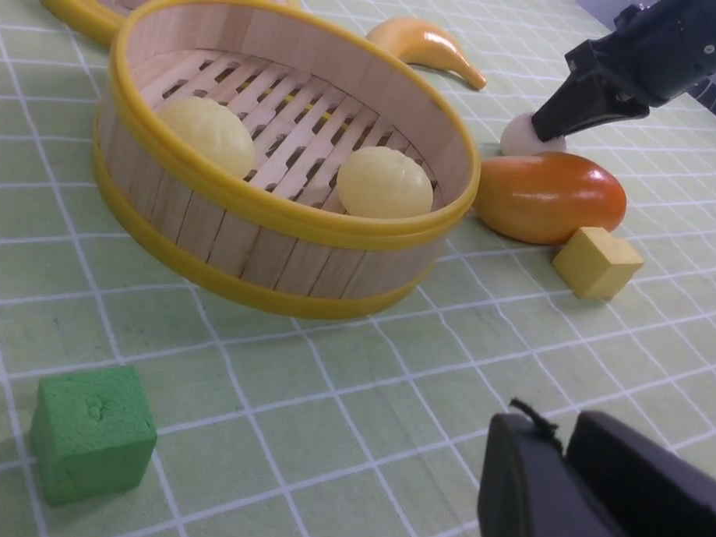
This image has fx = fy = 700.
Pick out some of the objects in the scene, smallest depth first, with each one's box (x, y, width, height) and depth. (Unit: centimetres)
green block: [30, 367, 127, 140], 24.5 cm
yellow block: [552, 228, 92, 71], 45.0 cm
round wooden steamer basket: [94, 0, 386, 319], 48.0 cm
orange banana: [366, 17, 121, 73], 60.4 cm

